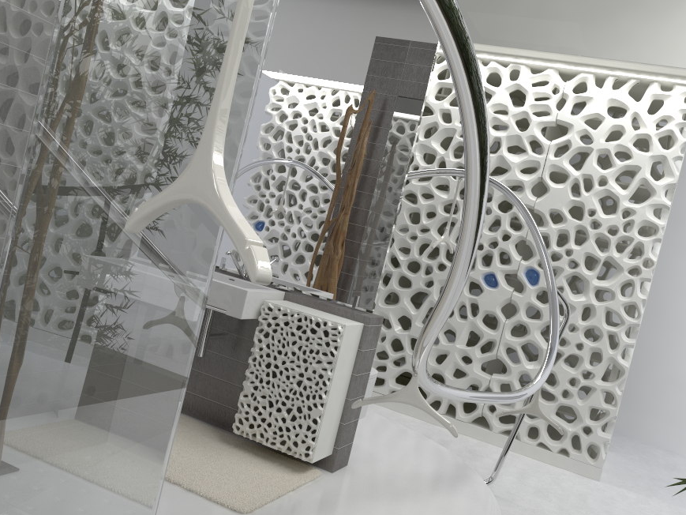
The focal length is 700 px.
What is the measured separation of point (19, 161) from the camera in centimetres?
156

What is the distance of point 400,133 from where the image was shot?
3793 millimetres

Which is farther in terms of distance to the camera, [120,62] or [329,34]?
[329,34]

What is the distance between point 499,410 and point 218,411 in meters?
2.64

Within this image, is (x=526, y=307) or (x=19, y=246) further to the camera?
(x=526, y=307)

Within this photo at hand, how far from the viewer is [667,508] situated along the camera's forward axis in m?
5.06

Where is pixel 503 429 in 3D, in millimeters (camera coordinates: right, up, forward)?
(1306, -1399, 5666)

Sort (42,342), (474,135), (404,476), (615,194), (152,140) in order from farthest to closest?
(615,194) > (404,476) > (152,140) > (42,342) > (474,135)

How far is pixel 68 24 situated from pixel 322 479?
2.65 meters

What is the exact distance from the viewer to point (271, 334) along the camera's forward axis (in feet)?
11.8

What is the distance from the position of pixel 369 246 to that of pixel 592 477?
9.67 feet

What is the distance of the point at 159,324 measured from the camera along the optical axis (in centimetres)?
209

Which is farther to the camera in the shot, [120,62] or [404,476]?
[404,476]

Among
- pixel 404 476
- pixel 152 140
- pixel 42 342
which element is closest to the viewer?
pixel 42 342

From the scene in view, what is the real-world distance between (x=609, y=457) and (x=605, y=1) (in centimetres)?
388

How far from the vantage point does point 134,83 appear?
5.83ft

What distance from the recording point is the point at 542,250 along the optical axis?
4591 mm

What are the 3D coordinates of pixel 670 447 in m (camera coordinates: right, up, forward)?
(3.41, -1.98, 7.19)

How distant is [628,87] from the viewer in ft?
17.9

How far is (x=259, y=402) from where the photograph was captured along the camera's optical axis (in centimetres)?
383

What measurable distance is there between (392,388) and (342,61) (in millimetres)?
3109

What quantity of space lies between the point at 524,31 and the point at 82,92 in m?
4.49

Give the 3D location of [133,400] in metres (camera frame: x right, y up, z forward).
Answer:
(-0.61, -0.42, 2.07)
